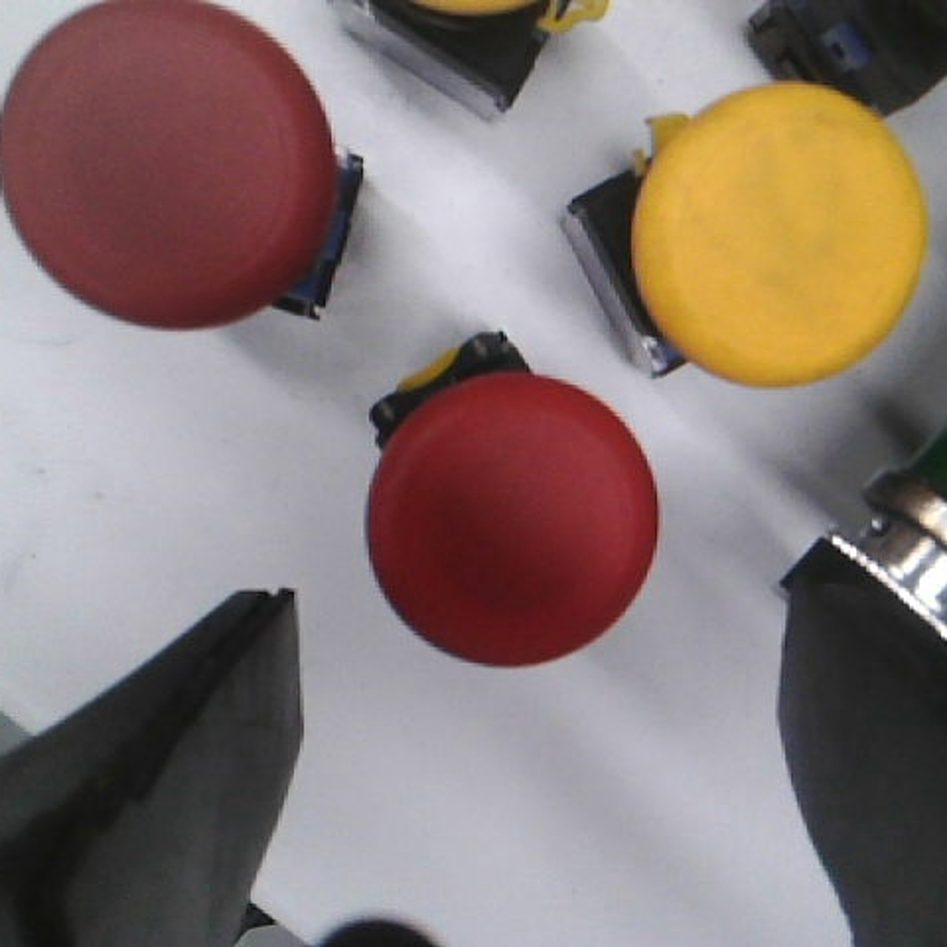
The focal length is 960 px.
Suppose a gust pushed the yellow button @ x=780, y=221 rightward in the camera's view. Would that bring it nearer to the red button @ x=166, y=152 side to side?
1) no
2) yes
1
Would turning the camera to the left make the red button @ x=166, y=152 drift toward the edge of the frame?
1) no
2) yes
1
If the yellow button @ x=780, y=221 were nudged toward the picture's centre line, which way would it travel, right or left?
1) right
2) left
2
